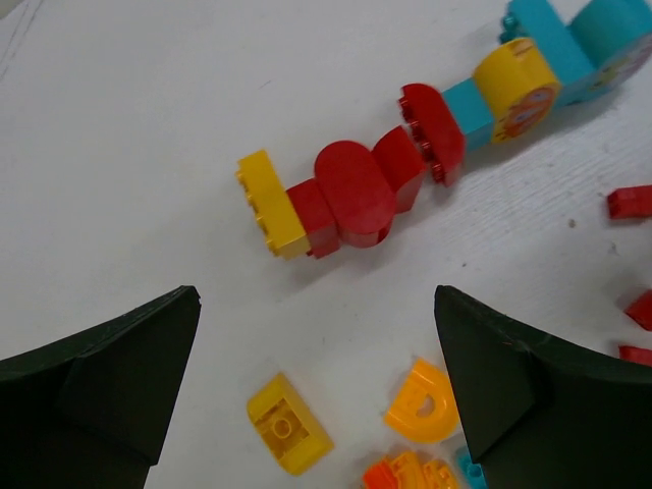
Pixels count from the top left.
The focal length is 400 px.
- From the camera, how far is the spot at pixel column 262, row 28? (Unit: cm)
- around 34.1 centimeters
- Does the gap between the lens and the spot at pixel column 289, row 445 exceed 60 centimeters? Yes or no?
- no
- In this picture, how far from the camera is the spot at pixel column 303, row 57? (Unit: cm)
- around 32.5 centimeters
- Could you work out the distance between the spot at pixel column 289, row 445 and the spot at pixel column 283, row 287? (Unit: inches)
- around 4.3 inches
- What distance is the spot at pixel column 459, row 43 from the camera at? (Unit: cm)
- around 28.8 centimeters
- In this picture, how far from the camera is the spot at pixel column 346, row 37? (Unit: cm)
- around 31.6 centimeters
